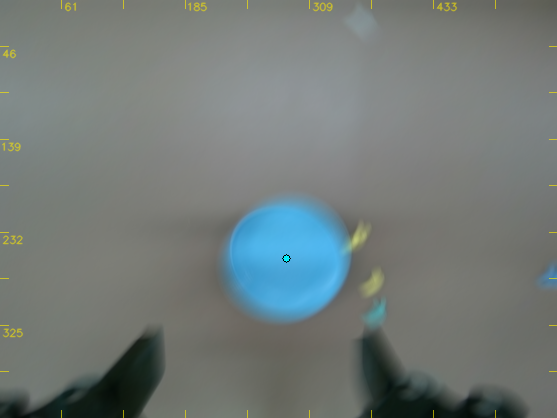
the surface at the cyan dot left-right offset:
19mm right
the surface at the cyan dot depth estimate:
573mm
